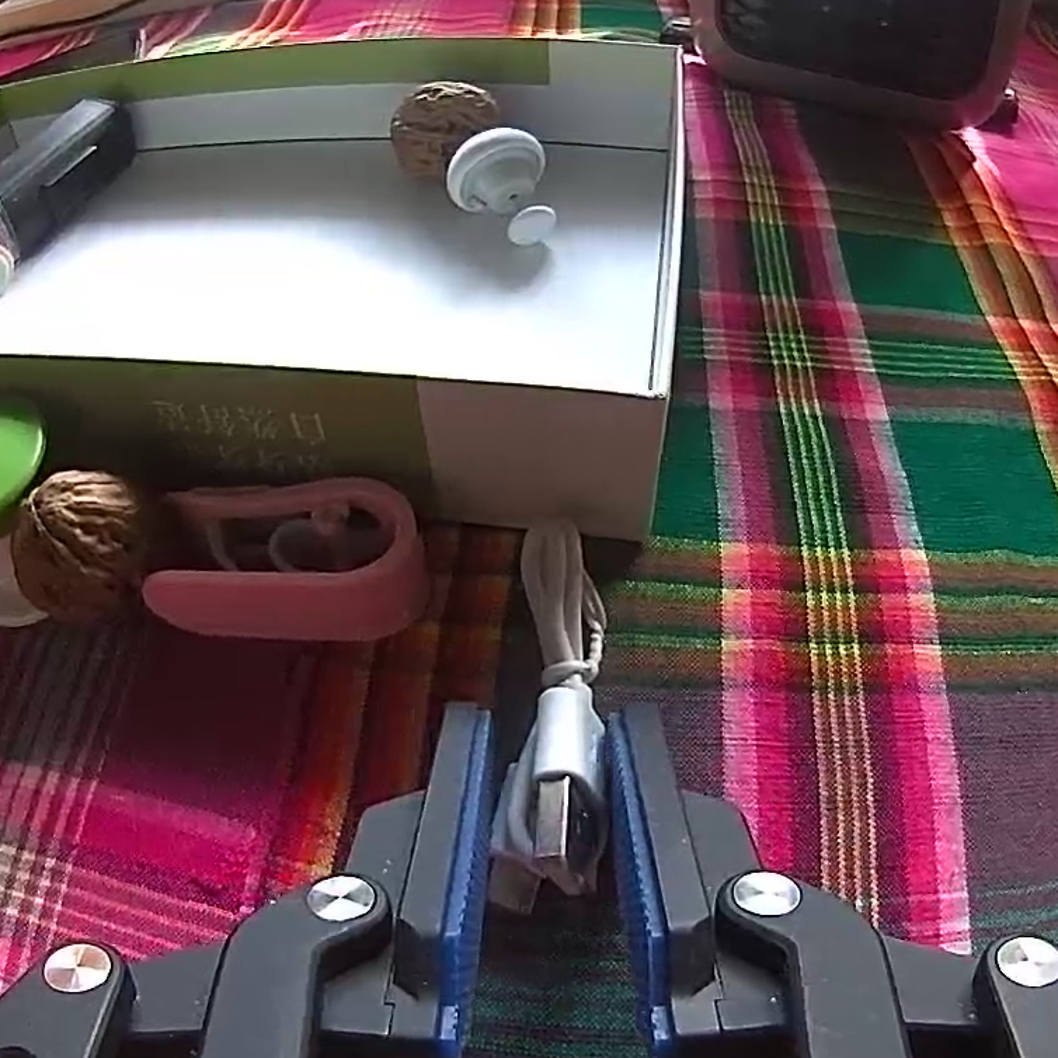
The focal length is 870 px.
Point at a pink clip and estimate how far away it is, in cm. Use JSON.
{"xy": [323, 576], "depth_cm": 12.7}
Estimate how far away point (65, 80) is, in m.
0.235
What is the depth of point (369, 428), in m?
0.137
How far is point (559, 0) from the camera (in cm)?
34.9
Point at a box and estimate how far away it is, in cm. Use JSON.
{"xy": [261, 309], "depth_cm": 19.5}
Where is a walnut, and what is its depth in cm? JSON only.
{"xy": [82, 538], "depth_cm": 12.3}
